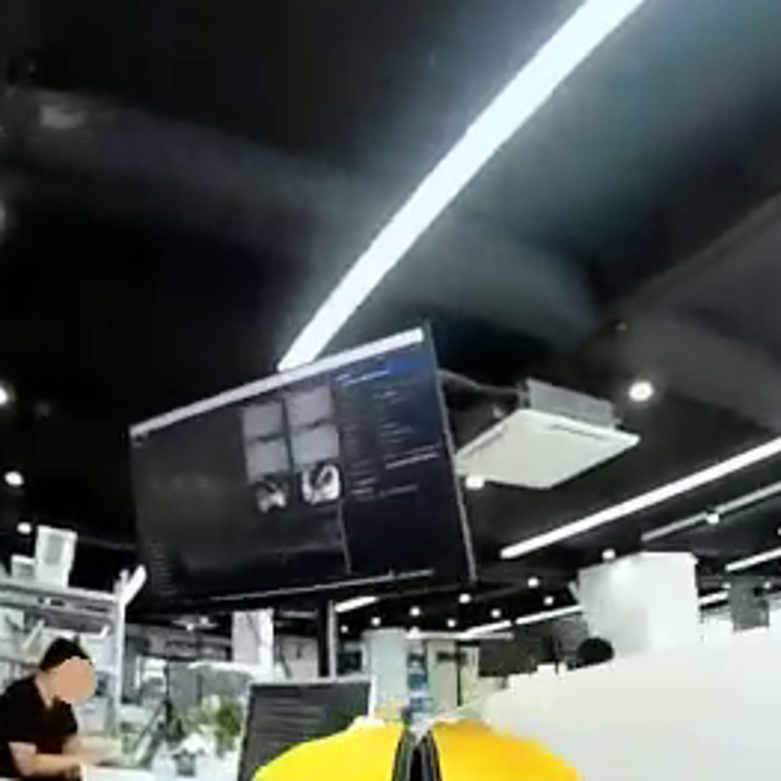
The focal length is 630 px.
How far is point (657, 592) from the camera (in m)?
5.245
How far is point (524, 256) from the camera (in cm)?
278.1
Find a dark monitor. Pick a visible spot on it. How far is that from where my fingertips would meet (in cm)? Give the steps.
Where the fingertips would meet: at (463, 696), depth ≈ 12.8 cm
Dark monitor: at (301, 467), depth ≈ 90.1 cm
Ahead = object depth − fingertip depth = 90.1 − 12.8 = 77.3 cm
Right of the fingertips ≈ -17.1 cm
Down from the fingertips ≈ -1.7 cm
Total distance = √(ahead² + right² + down²) = √(77.3² + (-17.1)² + (-1.7)²) = 79.2 cm
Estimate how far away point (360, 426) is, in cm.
86.8
